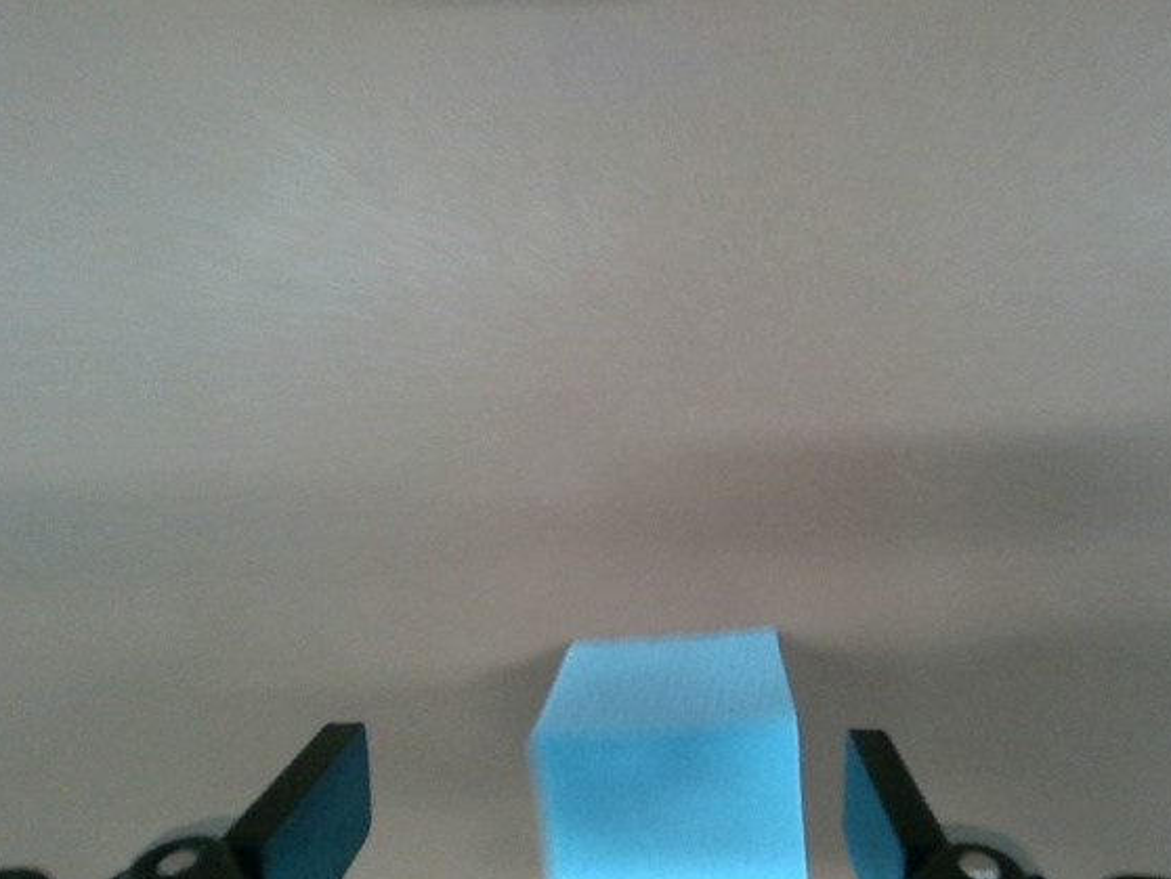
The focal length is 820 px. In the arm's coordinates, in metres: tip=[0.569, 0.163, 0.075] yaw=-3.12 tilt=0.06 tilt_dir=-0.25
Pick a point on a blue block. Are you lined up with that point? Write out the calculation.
Blue block: at (668, 785)
Going straight down, the gripper lands at: (621, 719)
Error right in the picture ≈ 0.011 m
Error up in the picture ≈ -0.011 m
Picture right, in the arm's axes = (cos(yaw), sin(yaw)) = (cos(-3.12), sin(-3.12)) = (-1.000, -0.022)
Picture up, in the arm's axes = (-sin(yaw), cos(yaw)) = (0.022, -1.000)
Move = error right * picture right + error up * picture up = 0.011 * (-1.000, -0.022) + (-0.011) * (0.022, -1.000) = (-0.011, 0.011) m
New position = tip + move = (0.569, 0.163) + (-0.011, 0.011) = (0.558, 0.174) m
Distance to move = sqrt((-0.011)^2 + 0.011^2) = 0.016 m
Lined up (within 0.02 m)? 0.016 < 0.02, so yes
